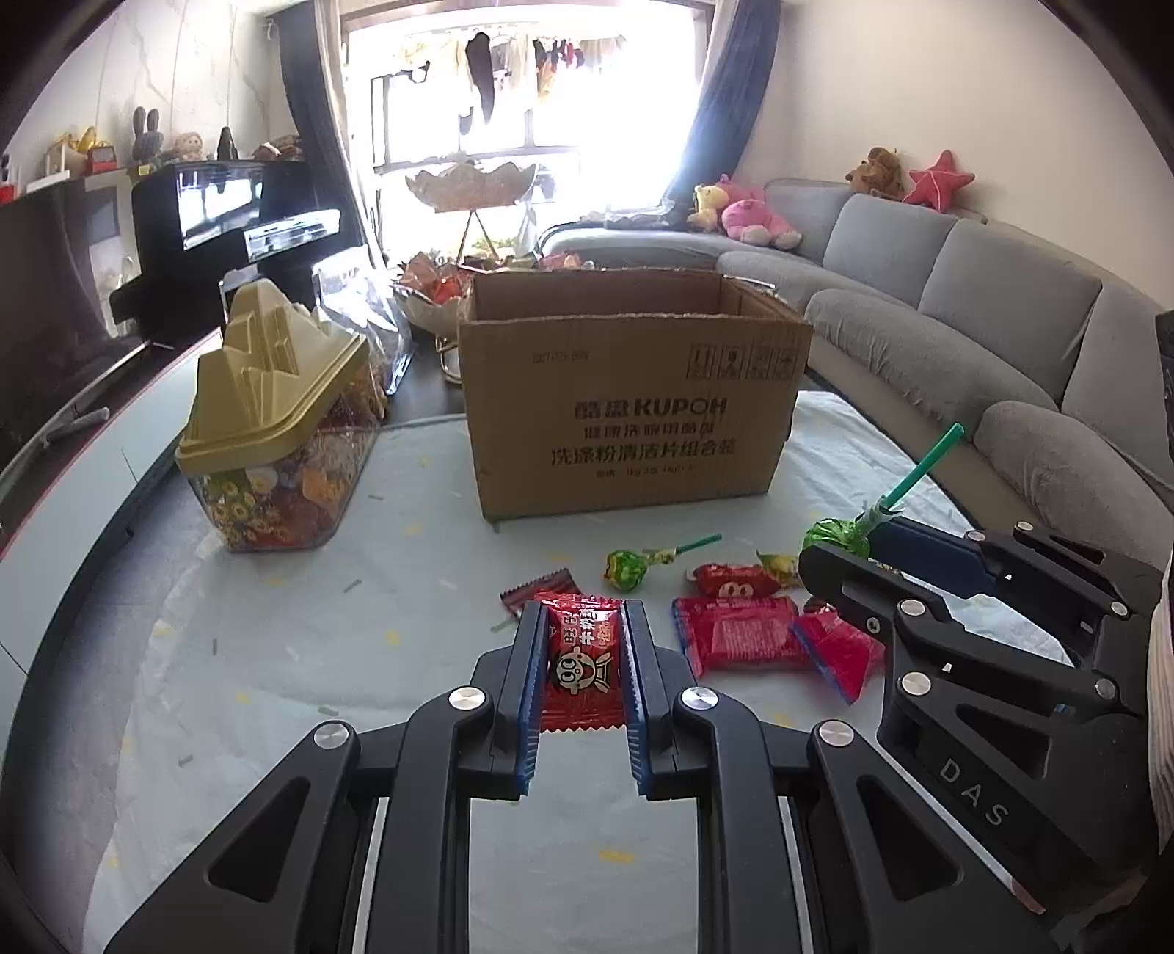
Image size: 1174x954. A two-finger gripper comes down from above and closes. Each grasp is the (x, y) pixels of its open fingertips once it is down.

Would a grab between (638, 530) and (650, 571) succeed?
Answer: No

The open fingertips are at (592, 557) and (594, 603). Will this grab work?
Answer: No

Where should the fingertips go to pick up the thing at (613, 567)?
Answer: [[614, 612], [649, 551]]

